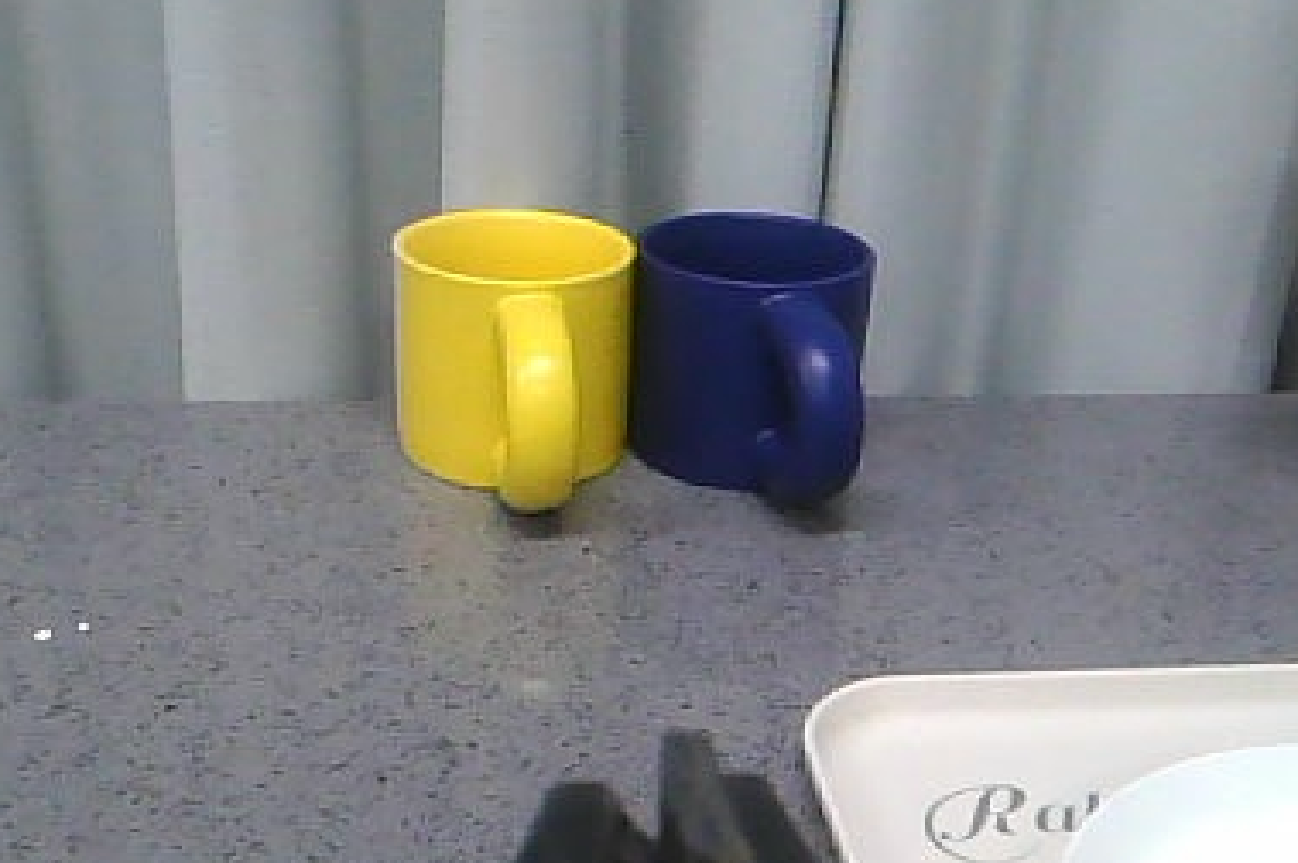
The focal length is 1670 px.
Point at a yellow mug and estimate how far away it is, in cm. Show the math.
Position in the image: (515, 296)
Endpoints: (398, 361), (625, 361)
Span in the image = 625 − 398 = 227 px
Real span ≈ 8.3 cm
Depth = focal length × real span / span in the image = 1670 × 8.3 / 227 = 61.1 cm
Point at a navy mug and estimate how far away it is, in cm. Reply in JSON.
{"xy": [751, 303], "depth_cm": 57.9}
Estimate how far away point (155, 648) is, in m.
0.506
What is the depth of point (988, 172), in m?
0.677
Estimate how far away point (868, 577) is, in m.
0.563
